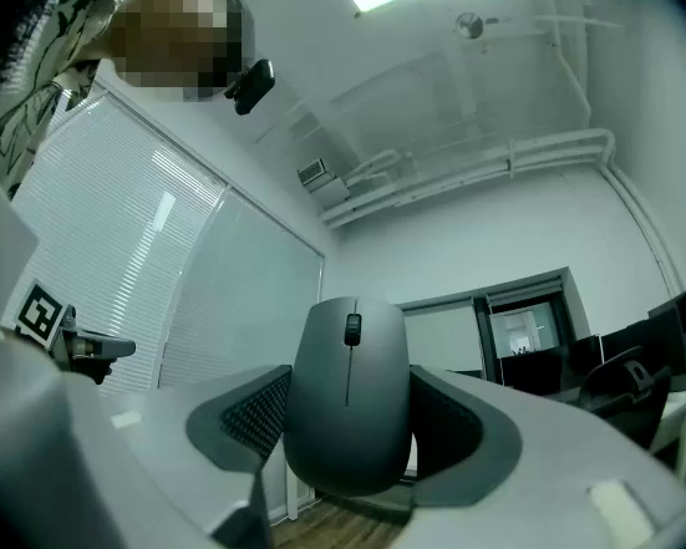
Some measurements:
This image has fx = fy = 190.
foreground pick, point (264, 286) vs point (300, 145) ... point (264, 286)
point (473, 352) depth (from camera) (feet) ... 4
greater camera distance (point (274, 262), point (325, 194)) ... point (325, 194)
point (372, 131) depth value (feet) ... 6
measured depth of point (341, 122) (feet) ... 6
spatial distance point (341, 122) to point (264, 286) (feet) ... 6
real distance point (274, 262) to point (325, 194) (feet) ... 3
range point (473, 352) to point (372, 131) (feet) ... 8
